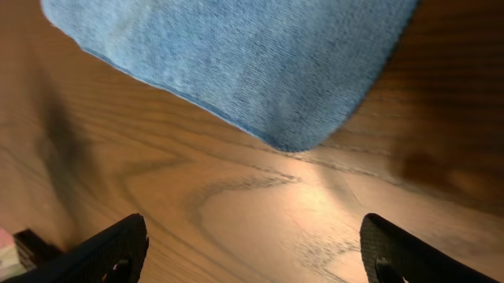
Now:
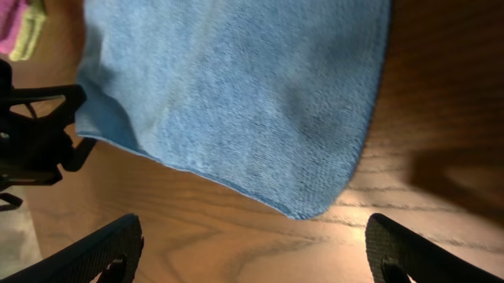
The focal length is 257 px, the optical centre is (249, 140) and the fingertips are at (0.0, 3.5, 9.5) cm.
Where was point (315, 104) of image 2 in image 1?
[334, 28]
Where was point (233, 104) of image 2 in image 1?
[233, 16]
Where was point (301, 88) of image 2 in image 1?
[321, 6]
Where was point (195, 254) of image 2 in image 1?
[157, 181]
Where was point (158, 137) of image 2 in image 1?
[132, 42]
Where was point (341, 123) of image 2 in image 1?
[357, 54]
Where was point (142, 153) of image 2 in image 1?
[106, 60]
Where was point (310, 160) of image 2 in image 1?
[313, 90]
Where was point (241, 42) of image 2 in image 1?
out of view
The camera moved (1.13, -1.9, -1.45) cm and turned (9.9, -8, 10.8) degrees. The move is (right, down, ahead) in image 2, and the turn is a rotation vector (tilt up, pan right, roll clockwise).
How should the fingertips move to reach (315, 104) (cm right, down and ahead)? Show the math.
Same point in image 1: (334, 28)
Lens distortion: small
Without the rotation = (334, 28) rotated by (-9.9, 8, -10.8) degrees = (350, 57)
Disparity in y = 57 - 104 = -47 px
Pixels from centre = 57 - 140 = -83 px
Depth = (focal length × move down - pixels from centre × move ahead) / disparity = (257 × (-1.9) - (-83) × (-1.45)) / (-47) = (-488.3 - 120.35) / (-47) = -608.65 / (-47) = 12.9 cm
Right of the camera = (x - centre x) × depth / focal length = (315 - 249) × 12.9 / 257 = 3.3 cm
Down from the camera = (y - centre y) × depth / focal length = (104 - 140) × 12.9 / 257 = -1.8 cm
Offset = (right, down, depth) - fingertips = (3.3, -1.8, 12.9) - (0.0, 3.5, 9.5) = (3.3, -5.3, 3.4) cm
Would the fingertips close on that exact spot? no
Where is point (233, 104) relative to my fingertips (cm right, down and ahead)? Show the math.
Same point in image 1: (233, 16)
Lens distortion: small
Without the rotation = (233, 16) rotated by (-9.9, 8, -10.8) degrees = (251, 69)
Disparity in y = 69 - 104 = -35 px
Pixels from centre = 69 - 140 = -71 px
Depth = (focal length × move down - pixels from centre × move ahead) / disparity = (257 × (-1.9) - (-71) × (-1.45)) / (-35) = (-488.3 - 102.95) / (-35) = -591.25 / (-35) = 16.9 cm
Right of the camera = (x - centre x) × depth / focal length = (233 - 249) × 16.9 / 257 = -1.1 cm
Down from the camera = (y - centre y) × depth / focal length = (104 - 140) × 16.9 / 257 = -2.4 cm
Offset = (right, down, depth) - fingertips = (-1.1, -2.4, 16.9) - (0.0, 3.5, 9.5) = (-1.1, -5.9, 7.4) cm
Would the fingertips close on that exact spot? no
